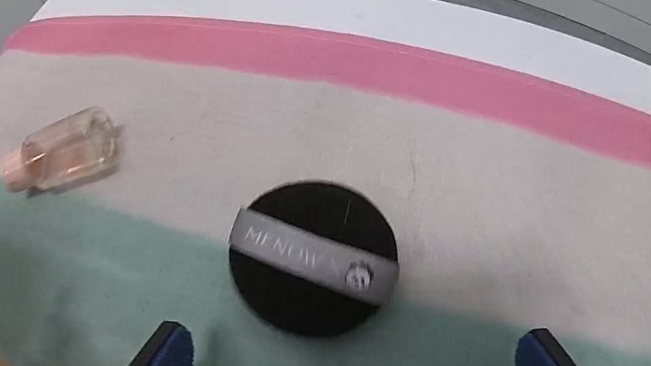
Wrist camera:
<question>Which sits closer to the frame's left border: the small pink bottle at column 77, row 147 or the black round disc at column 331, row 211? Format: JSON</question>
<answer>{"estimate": "the small pink bottle"}</answer>
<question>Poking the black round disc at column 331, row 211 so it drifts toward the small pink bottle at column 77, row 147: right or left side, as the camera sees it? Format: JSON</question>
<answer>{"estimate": "right"}</answer>
